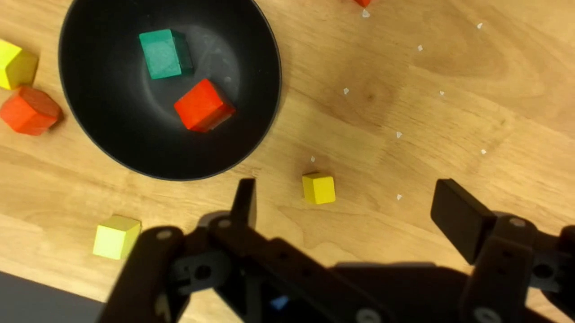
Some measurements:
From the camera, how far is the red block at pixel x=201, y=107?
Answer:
28.7 cm
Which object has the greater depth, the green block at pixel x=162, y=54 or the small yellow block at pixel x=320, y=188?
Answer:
the small yellow block
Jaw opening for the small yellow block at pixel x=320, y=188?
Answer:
3.4 cm
